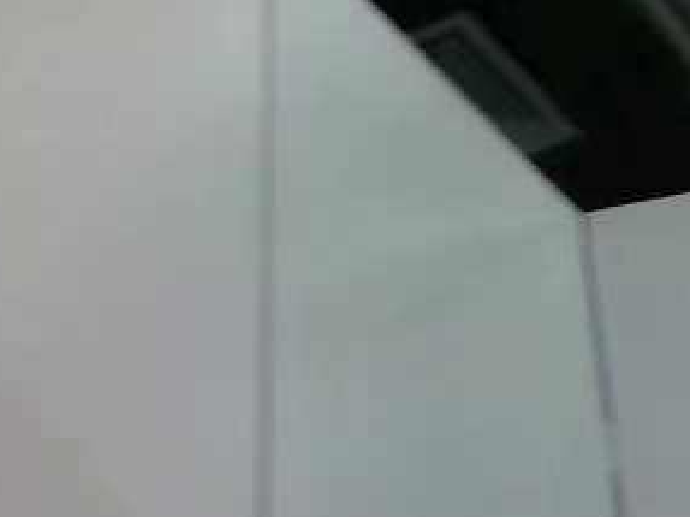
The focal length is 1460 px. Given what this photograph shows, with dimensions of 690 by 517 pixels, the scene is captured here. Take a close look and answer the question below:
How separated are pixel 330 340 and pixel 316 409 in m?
0.048

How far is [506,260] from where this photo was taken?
3.402 feet

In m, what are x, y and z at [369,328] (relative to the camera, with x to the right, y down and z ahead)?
(0.013, 0.039, 0.825)

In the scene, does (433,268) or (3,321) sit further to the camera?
(433,268)

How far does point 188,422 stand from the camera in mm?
653

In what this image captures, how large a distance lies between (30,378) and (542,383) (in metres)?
0.520

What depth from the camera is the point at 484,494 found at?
35.02 inches

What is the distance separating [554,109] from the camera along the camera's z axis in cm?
321.8

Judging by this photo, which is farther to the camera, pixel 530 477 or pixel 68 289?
pixel 530 477

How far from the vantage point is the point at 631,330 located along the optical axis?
1.150 meters

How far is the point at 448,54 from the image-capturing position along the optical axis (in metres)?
3.090

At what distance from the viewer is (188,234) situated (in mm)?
697

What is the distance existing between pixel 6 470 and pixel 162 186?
183 mm

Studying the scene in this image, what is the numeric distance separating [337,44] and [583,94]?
2.330 meters

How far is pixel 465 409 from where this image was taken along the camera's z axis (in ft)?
2.959

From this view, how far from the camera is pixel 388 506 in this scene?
30.78 inches

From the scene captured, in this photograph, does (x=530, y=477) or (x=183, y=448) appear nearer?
(x=183, y=448)

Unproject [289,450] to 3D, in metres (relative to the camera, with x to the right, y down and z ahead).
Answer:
(-0.027, 0.094, 0.717)

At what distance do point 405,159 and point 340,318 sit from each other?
0.173 metres

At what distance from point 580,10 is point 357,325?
2.225m

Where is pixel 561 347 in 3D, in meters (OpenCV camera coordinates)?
(0.161, 0.067, 1.081)
